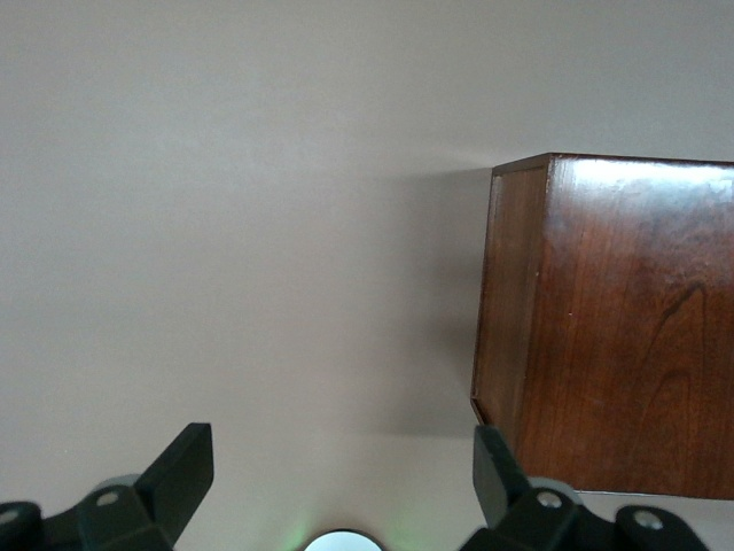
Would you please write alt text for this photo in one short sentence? A glossy brown wooden cabinet or box against a pale wall, seen past two gripper fingers.
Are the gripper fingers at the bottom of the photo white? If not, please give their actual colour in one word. Black
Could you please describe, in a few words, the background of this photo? A plain, pale wall
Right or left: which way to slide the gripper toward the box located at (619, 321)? Easy: right.
